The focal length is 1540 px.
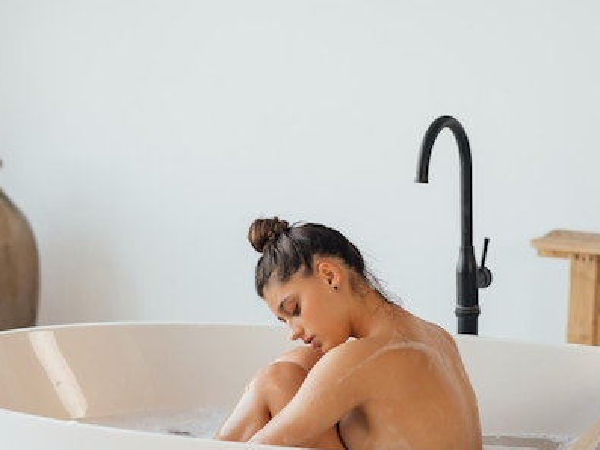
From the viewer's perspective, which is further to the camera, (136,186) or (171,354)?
(136,186)

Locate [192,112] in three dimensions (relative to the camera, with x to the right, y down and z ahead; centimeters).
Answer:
(-31, -33, 445)

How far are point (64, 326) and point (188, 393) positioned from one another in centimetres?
33

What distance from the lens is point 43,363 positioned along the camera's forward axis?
3488 mm

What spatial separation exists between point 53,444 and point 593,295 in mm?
1685

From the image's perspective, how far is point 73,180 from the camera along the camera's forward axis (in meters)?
4.65

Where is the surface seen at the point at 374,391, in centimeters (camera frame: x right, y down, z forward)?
(13, 29, 265)

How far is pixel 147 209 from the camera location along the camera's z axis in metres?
4.55

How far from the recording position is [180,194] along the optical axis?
14.8 feet

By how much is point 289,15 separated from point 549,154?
2.70 feet

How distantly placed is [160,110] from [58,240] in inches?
21.9

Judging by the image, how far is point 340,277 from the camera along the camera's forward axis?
2670mm

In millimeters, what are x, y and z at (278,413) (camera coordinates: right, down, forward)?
(-38, 339, 2771)

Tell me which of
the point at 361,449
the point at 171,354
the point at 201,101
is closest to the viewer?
the point at 361,449

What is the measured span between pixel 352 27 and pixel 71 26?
894 mm

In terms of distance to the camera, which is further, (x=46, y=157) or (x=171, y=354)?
(x=46, y=157)

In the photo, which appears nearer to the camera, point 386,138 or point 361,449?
point 361,449

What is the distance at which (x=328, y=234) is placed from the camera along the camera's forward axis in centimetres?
268

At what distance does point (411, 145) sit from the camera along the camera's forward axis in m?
4.19

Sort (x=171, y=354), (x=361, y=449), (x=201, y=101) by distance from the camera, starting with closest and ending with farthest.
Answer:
(x=361, y=449), (x=171, y=354), (x=201, y=101)

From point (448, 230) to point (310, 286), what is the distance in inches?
61.9

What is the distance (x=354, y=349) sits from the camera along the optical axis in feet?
8.63

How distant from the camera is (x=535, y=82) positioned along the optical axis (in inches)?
159
